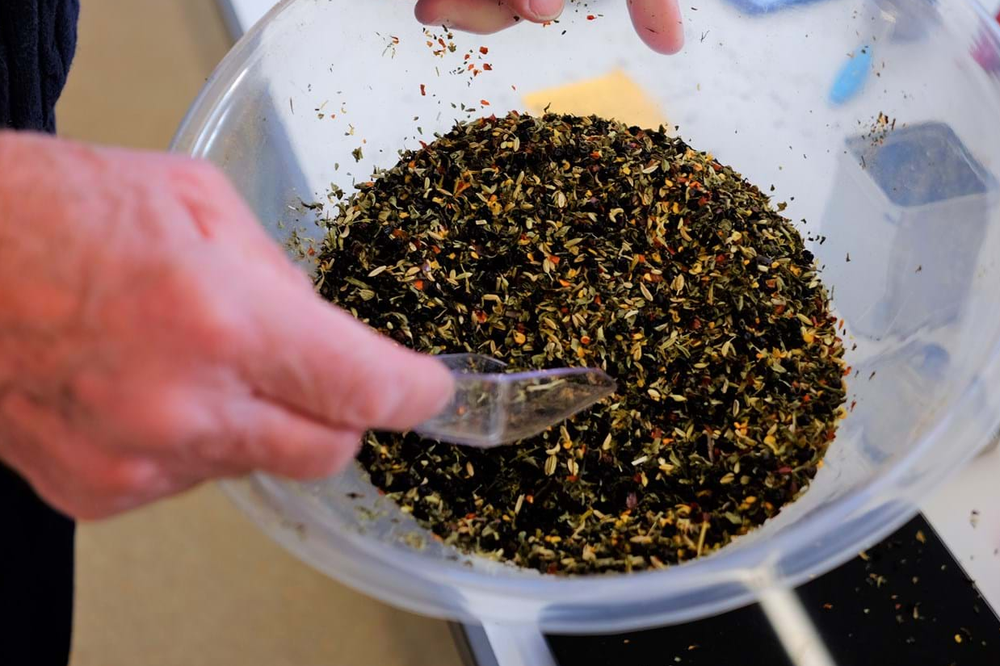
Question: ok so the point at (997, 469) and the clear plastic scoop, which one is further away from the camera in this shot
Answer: The point at (997, 469) lies farther out.

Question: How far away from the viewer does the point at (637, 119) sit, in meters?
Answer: That's 0.508 m.

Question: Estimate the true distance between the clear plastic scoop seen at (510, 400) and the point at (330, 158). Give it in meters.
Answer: About 0.141 m.

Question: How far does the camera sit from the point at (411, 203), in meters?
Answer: Somewhere near 0.462 m.

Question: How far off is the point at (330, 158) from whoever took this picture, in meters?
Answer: Around 0.478 m.

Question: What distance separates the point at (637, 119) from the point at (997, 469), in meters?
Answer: I'd say 0.196 m.

